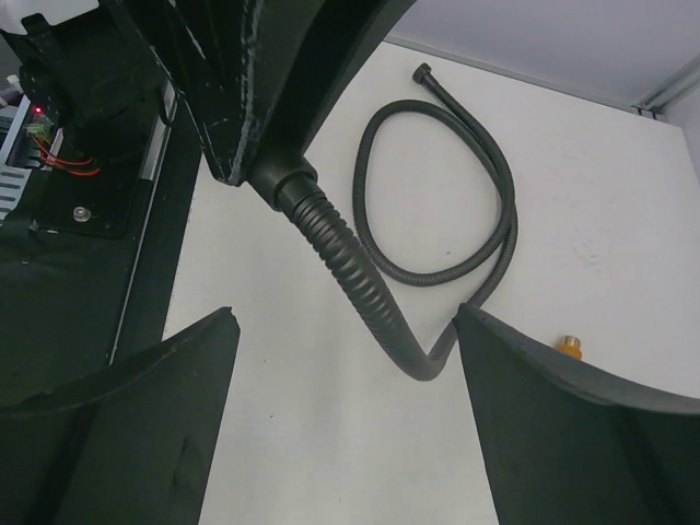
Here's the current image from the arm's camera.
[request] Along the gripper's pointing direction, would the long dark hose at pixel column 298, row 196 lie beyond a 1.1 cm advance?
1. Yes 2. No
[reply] 1
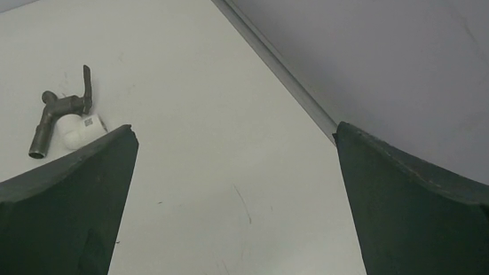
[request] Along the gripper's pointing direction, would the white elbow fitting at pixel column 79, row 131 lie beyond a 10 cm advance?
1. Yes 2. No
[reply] 1
